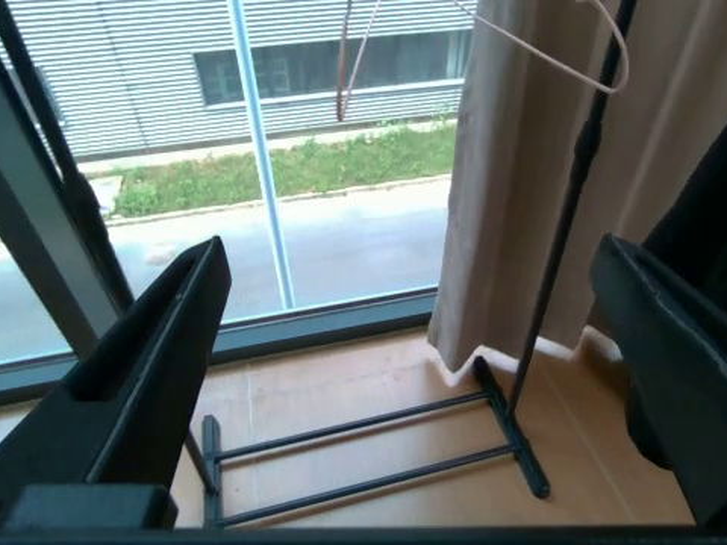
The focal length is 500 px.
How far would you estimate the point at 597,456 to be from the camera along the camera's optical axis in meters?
1.219

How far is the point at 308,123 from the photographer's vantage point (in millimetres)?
1264

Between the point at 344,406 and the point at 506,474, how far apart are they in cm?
44.8

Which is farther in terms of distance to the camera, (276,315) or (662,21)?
(276,315)

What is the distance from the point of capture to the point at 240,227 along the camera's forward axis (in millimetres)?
1424

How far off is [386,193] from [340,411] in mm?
631

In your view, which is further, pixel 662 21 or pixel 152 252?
pixel 152 252

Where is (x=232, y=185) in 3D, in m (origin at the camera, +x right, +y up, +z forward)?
(-0.352, 0.234, 1.341)

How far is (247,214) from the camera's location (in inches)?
55.21

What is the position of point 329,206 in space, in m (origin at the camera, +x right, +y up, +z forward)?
(-0.099, 0.190, 1.439)

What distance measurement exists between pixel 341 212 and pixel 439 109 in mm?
400

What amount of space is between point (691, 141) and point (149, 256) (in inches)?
52.57

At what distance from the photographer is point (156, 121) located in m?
1.188

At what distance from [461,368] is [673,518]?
2.000 feet

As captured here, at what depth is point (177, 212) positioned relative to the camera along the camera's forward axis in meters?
1.348

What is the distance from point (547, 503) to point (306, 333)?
785 millimetres

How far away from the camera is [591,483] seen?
3.834 feet

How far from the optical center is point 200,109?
1.192 meters

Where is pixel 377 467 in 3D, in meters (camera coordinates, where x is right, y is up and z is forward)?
(0.035, -0.478, 1.210)

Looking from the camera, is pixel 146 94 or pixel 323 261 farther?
pixel 323 261

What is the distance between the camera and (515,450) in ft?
4.026
